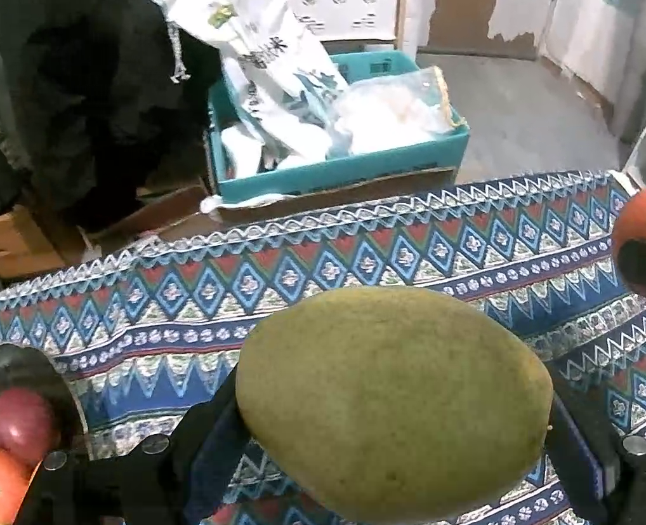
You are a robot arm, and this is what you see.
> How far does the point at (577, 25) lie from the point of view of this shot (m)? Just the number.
1.200
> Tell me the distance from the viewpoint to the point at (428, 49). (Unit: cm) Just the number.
146.5
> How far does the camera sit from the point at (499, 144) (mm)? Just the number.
1084
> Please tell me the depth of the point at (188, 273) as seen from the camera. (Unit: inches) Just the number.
13.5
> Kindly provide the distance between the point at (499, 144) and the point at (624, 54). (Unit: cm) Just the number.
79.8
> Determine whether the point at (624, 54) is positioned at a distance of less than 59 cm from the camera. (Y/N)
N
